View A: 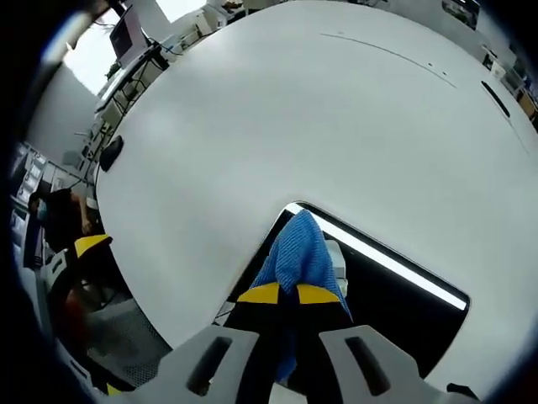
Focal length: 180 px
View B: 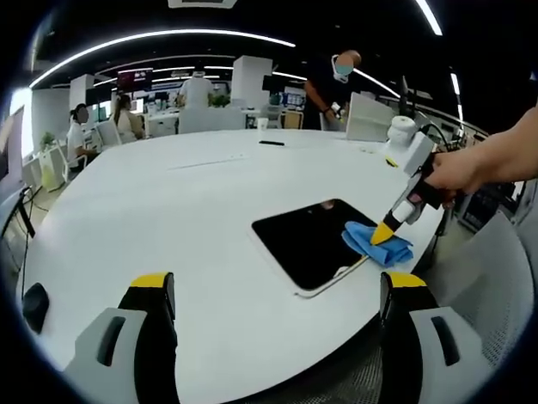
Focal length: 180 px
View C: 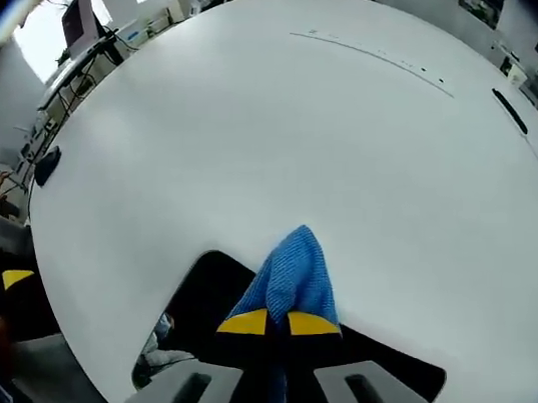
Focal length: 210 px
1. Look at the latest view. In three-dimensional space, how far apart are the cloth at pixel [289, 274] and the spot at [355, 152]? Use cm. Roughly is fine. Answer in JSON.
{"result_cm": 12}
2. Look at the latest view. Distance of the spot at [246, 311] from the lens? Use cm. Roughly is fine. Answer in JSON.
{"result_cm": 10}
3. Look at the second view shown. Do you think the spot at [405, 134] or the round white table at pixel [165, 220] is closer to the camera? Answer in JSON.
{"result": "spot at [405, 134]"}
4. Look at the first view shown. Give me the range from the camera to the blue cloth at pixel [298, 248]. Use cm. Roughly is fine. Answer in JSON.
{"result_cm": 11}
